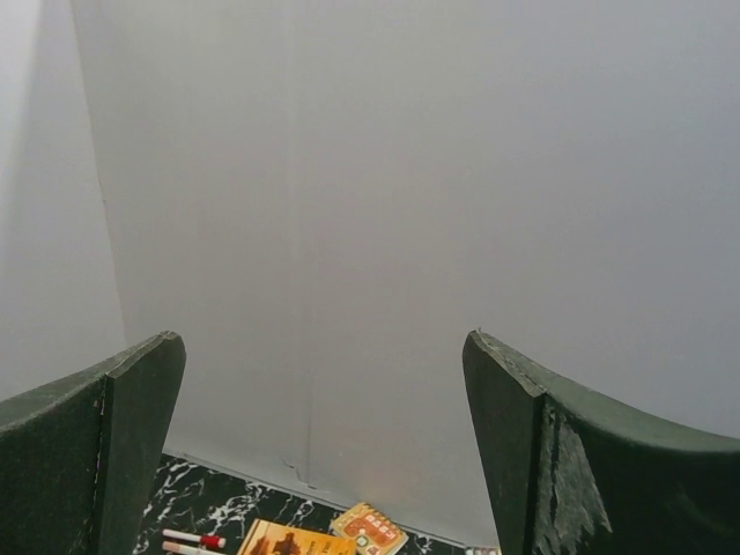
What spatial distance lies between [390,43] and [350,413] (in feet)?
1.886

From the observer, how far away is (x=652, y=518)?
62 mm

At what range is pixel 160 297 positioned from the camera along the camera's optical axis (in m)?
0.928

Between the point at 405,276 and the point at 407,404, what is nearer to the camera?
the point at 405,276

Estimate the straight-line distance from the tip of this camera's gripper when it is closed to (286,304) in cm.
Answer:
69.9

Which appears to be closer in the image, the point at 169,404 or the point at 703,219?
the point at 169,404

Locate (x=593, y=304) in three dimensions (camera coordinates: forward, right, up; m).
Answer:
(0.667, 0.292, -0.036)

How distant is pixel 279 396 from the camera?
89.8 cm

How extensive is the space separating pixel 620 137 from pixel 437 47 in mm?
247

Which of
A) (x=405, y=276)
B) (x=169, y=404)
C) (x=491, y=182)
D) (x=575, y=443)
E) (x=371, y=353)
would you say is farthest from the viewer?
(x=371, y=353)

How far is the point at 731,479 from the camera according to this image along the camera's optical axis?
50 mm

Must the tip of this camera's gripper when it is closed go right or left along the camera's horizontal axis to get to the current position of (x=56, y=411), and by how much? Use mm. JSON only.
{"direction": "left", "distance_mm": 39}

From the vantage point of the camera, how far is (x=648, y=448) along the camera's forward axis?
0.062 metres

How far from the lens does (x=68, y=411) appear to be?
3.32 inches

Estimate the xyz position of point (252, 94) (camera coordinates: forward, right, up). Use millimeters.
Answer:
(743, -176, 274)

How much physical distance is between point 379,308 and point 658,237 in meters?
0.381

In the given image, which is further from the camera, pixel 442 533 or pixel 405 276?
pixel 442 533

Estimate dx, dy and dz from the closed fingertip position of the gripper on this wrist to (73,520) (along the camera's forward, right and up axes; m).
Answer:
(-0.064, -0.037, -0.024)

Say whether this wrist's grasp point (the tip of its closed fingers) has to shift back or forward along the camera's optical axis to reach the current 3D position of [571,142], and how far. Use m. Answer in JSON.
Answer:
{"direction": "forward", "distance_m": 0.473}

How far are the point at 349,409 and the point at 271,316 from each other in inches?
8.21

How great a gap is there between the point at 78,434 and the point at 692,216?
0.676 m

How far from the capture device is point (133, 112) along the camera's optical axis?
82.4 centimetres

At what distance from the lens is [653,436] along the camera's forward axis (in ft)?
0.225

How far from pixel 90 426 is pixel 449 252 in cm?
64.7

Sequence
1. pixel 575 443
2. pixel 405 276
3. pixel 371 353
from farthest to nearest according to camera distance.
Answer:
pixel 371 353, pixel 405 276, pixel 575 443

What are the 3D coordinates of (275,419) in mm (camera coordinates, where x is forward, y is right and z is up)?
(918, -175, -262)

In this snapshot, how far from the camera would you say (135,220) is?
35.07 inches
